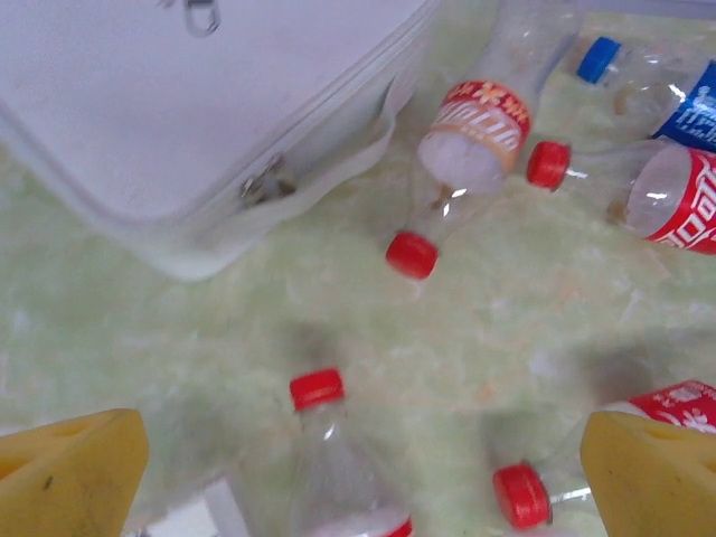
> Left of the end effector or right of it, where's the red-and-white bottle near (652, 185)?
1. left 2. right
2
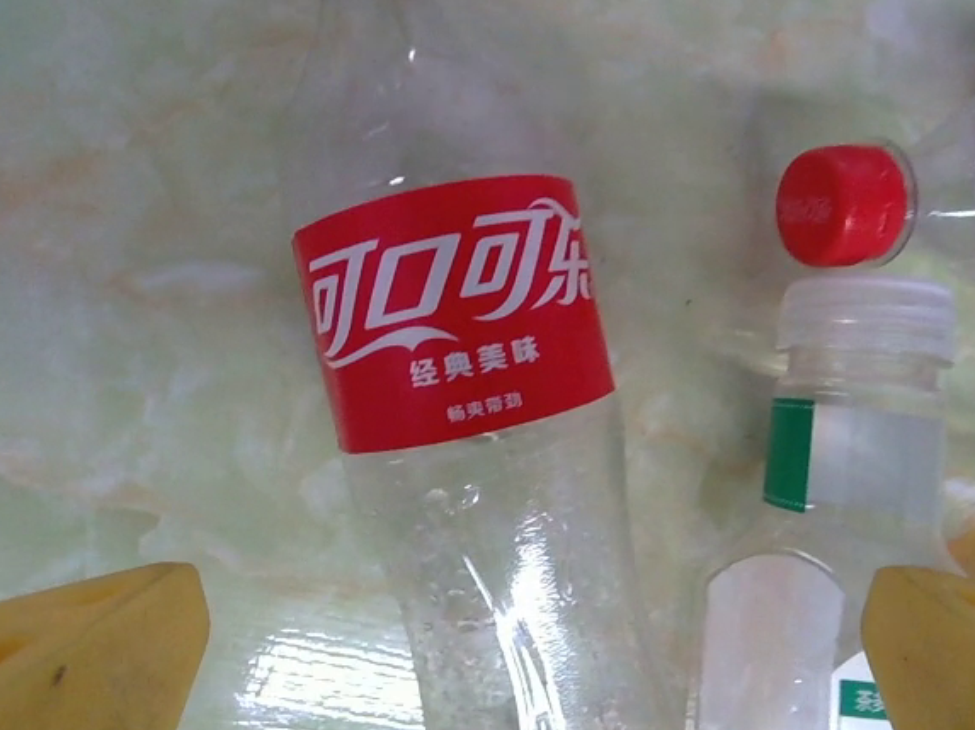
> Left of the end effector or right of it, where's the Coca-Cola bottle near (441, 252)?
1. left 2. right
1
